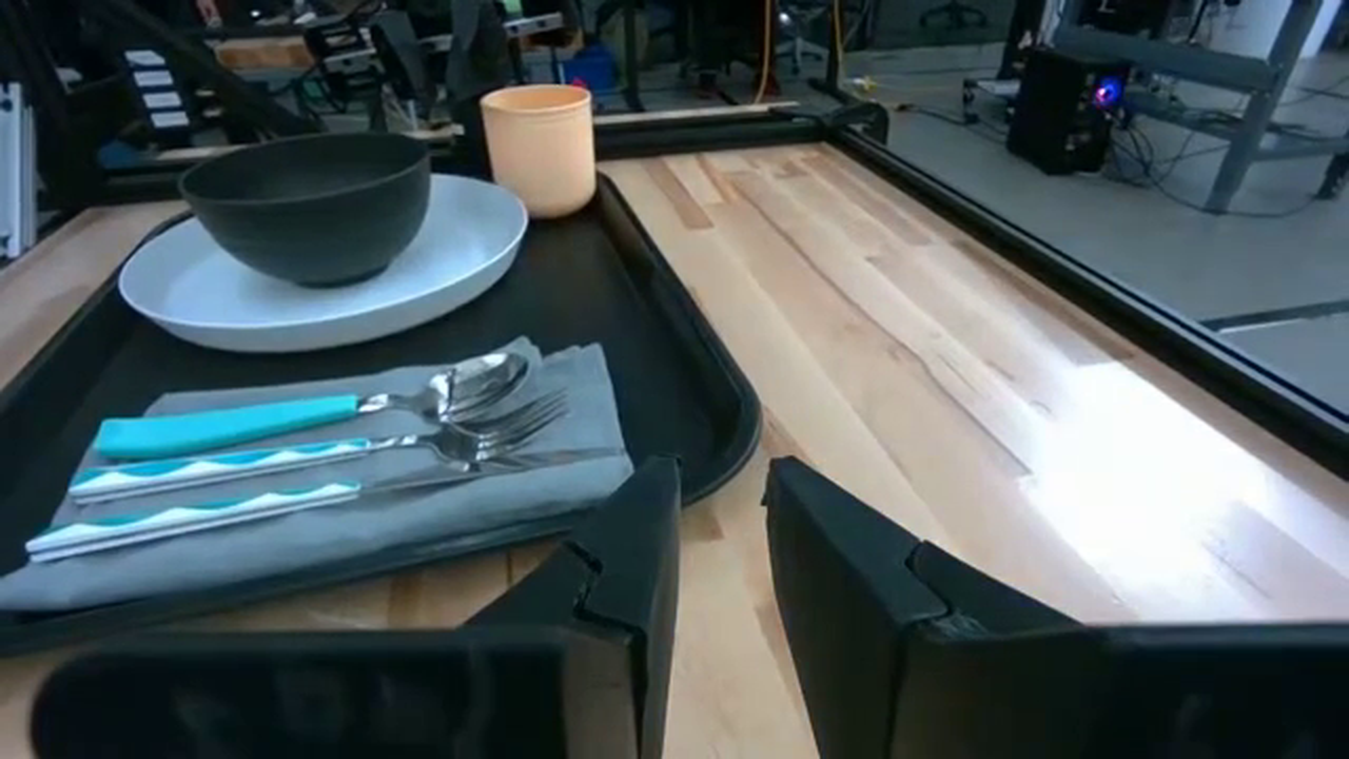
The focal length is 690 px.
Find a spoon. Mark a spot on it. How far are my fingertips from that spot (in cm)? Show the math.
Where the fingertips would meet: at (739, 498), depth ≈ 10.9 cm
Spoon: at (138, 439), depth ≈ 31.5 cm
Ahead = object depth − fingertip depth = 31.5 − 10.9 = 20.6 cm
Right of the fingertips ≈ -25.9 cm
Down from the fingertips ≈ 0.9 cm
Total distance = √(ahead² + right² + down²) = √(20.6² + (-25.9)² + 0.9²) = 33.1 cm
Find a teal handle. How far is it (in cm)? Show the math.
Position in the image: (190, 433)
Edges: (95, 443), (353, 415)
Apparent size = √((353 − 95)² + (443 − 415)²) = 260 px
Physical size ≈ 11.5 cm
Distance = focal length × physical size ÷ apparent size = 690 × 11.5 ÷ 260 = 30.5 cm
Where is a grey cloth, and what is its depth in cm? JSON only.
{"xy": [283, 545], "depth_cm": 27.0}
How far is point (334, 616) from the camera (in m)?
0.250
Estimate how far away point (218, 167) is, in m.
0.458
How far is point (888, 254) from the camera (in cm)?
51.6
